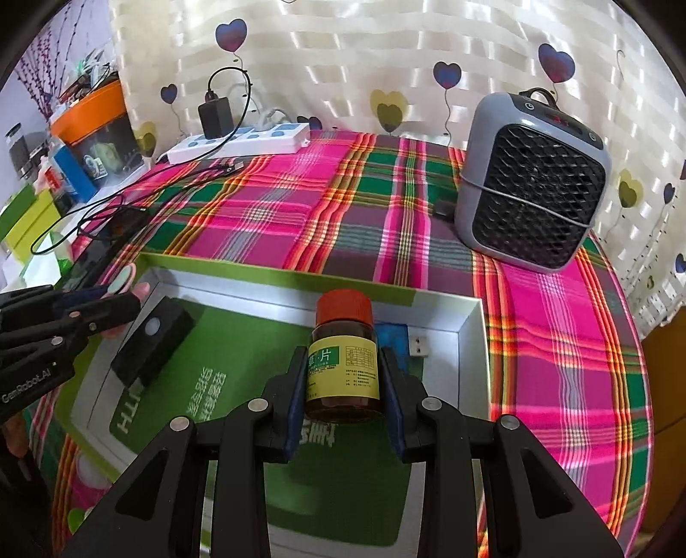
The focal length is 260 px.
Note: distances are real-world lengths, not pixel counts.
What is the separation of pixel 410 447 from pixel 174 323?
0.470 feet

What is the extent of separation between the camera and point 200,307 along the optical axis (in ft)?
0.552

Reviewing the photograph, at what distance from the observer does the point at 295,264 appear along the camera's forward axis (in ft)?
0.637

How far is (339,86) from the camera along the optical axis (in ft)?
1.057

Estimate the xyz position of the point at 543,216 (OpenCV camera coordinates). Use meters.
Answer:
(0.143, -0.050, 0.141)

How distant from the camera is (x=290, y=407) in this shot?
0.255ft

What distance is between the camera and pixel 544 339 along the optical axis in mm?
145

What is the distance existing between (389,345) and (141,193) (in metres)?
0.413

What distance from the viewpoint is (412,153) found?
1.076ft

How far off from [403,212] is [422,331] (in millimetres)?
120

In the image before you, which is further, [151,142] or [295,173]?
[151,142]

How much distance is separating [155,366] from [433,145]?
43.2cm

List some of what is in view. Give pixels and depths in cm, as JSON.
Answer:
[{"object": "amber bottle", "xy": [343, 365], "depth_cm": 9.4}, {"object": "blue USB stick", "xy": [403, 339], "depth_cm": 13.5}, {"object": "black block", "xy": [154, 344], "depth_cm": 12.7}, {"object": "grey heater", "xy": [532, 180], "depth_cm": 13.0}]

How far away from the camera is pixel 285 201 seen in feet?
0.809

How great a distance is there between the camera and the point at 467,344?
131 millimetres

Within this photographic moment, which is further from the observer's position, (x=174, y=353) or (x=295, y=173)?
(x=295, y=173)

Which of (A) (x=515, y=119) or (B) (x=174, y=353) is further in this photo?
(B) (x=174, y=353)

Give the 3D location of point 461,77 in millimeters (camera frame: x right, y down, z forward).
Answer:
(171, -299, 256)
